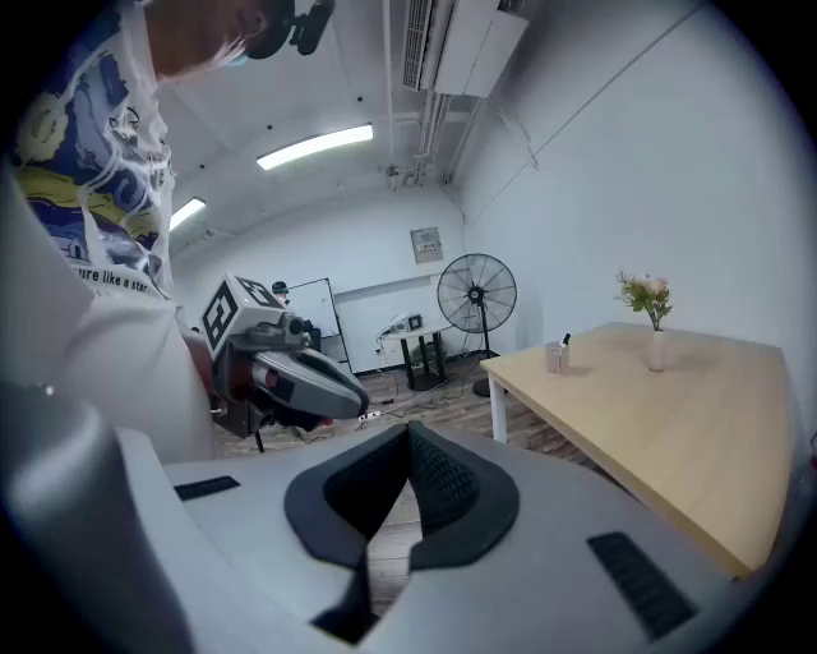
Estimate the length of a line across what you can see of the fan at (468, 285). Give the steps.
True span ≈ 78.1 cm
Edges: (448, 267), (506, 320)
Span in pixels = √((506 − 448)² + (320 − 267)²) = 79 px
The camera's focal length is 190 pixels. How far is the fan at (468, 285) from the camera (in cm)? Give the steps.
Distance from the camera = focal length × true span / span in pixels = 190 × 78.1 / 79 = 187.8 cm
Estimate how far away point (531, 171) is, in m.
1.26
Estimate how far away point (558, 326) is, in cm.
145.2
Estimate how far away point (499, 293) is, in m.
1.77
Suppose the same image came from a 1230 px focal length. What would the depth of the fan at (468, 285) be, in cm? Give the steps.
Distance from the camera = focal length × true span / span in pixels = 1230 × 78.1 / 79 = 1216.0 cm
